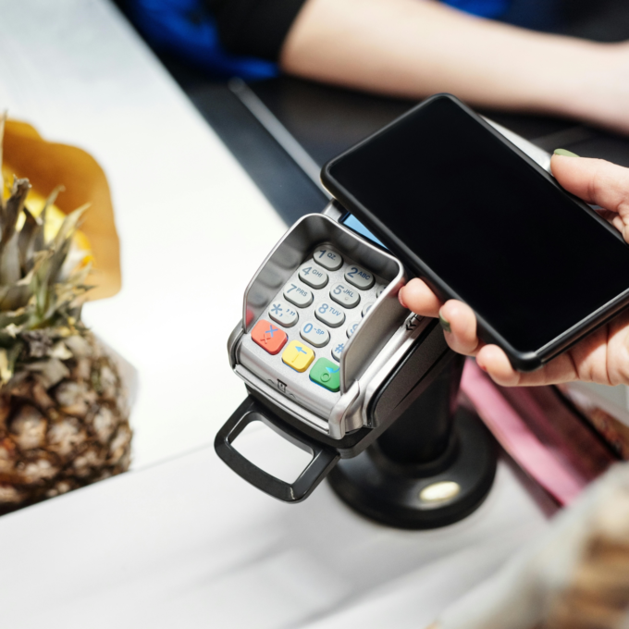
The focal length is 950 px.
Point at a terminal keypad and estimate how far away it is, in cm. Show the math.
Location: (317, 315)
Edge pixels: (280, 389), (349, 260)
Apparent size = √((349 - 280)² + (389 - 260)²) = 146 px
Physical size ≈ 8.6 cm
Distance from the camera = focal length · physical size / apparent size = 950 · 8.6 / 146 = 56.0 cm
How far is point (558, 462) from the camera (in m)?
0.722
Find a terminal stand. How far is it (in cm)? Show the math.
Location: (423, 462)
Edge pixels: (363, 514), (476, 416)
Apparent size = √((476 - 363)² + (514 - 416)²) = 150 px
Physical size ≈ 11.0 cm
Distance from the camera = focal length · physical size / apparent size = 950 · 11.0 / 150 = 69.7 cm
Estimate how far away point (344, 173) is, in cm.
58.2
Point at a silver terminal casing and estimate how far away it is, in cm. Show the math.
Location: (358, 346)
Edge pixels: (315, 427), (334, 207)
Apparent size = √((334 - 315)² + (427 - 207)²) = 221 px
Physical size ≈ 12.8 cm
Distance from the camera = focal length · physical size / apparent size = 950 · 12.8 / 221 = 55.0 cm
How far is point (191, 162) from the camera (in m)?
0.939
